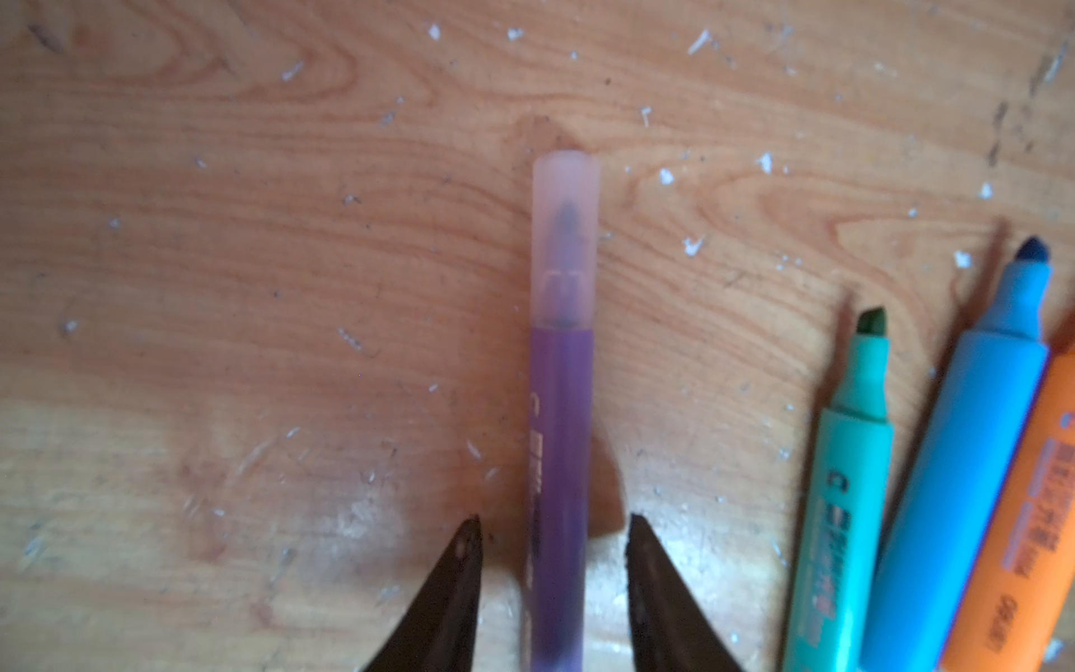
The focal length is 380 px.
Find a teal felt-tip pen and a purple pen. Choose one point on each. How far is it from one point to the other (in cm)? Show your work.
Teal felt-tip pen: at (853, 453), depth ≈ 9.5 cm
Purple pen: at (561, 584), depth ≈ 8.9 cm
Gap in the image plane ≈ 7.8 cm
Depth gap = 9.5 - 8.9 = 0.6 cm
Straight-line distance = √(gap in the image plane² + depth gap²) = √(7.8² + 0.6²) = 7.8 cm
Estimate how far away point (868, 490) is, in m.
0.094
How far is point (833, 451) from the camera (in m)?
0.098
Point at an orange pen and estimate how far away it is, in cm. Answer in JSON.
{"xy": [994, 614], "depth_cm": 10.7}
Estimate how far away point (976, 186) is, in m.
0.105
